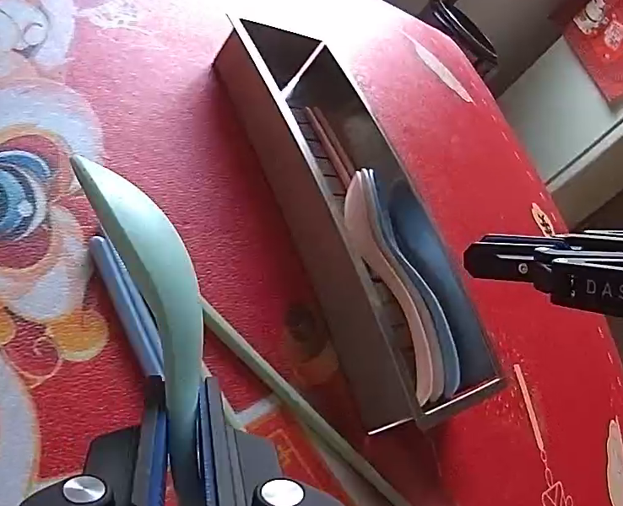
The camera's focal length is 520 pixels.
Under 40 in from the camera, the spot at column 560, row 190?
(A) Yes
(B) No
B
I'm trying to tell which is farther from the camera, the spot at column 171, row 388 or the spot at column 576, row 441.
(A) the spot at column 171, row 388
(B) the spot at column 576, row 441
B
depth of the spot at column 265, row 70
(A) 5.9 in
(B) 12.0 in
B
